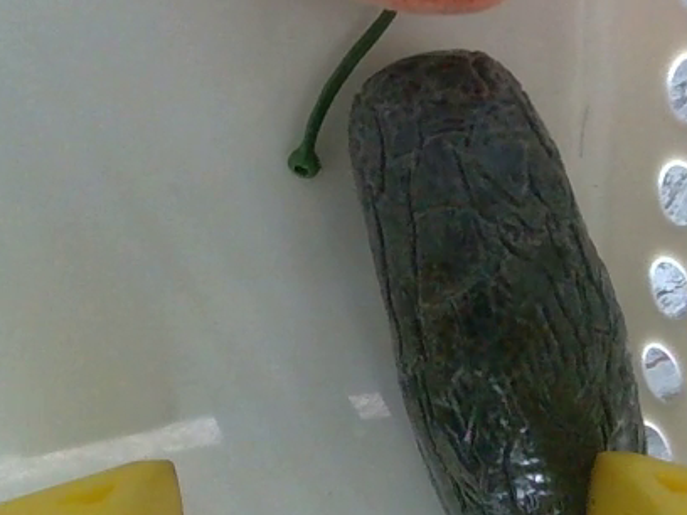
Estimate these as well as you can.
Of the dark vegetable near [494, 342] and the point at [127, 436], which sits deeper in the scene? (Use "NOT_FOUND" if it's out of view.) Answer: The point at [127, 436]
